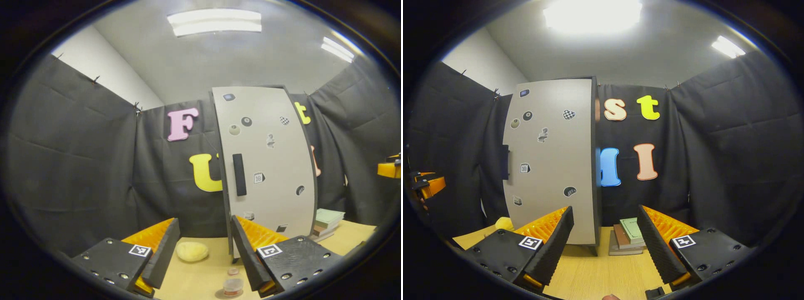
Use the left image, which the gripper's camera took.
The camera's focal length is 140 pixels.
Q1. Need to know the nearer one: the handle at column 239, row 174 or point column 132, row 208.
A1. handle at column 239, row 174

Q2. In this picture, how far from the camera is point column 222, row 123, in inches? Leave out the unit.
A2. 4.8

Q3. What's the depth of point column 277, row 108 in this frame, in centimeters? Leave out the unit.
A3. 11.7

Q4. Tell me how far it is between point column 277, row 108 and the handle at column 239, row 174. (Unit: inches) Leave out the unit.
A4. 3.5

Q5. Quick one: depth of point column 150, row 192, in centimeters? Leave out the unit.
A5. 20.1

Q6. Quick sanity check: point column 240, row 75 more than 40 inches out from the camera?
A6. No

